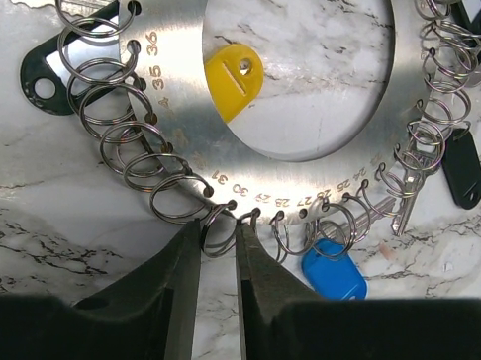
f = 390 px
How wide is the yellow key located at (235,71) where the fingers would close on it, in mm? -> around 22 mm
Is the stray blue key located at (336,279) or is the yellow key located at (235,71) the farther one from the camera? -> the stray blue key
What's the distance between the yellow key located at (235,71) and the stray blue key located at (336,279), in mm? -> around 105 mm
